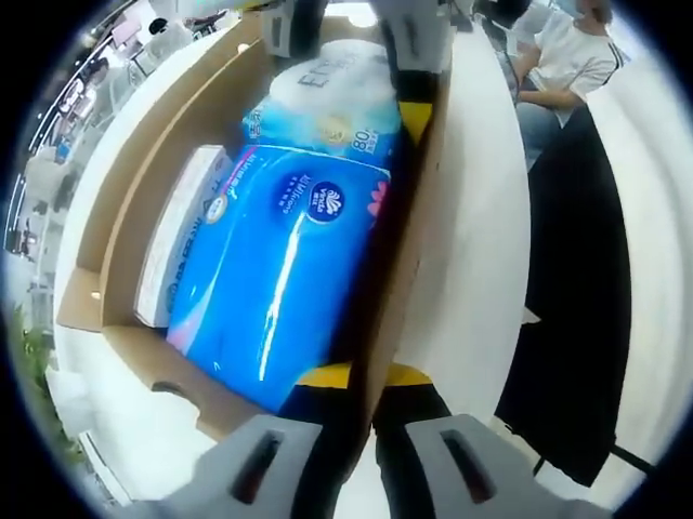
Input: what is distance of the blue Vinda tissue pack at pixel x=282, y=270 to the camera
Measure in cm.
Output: 9.6
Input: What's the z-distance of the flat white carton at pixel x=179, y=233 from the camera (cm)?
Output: 9.8
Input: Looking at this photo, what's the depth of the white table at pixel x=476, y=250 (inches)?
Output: 6.2
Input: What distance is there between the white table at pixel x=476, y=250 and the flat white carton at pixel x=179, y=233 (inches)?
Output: 7.8
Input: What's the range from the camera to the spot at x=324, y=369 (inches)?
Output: 3.6
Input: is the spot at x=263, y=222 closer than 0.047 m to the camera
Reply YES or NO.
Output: NO
